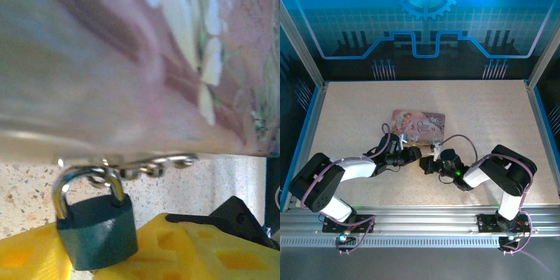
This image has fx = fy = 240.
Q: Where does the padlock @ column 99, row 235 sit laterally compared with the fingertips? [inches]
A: 0.3 in left
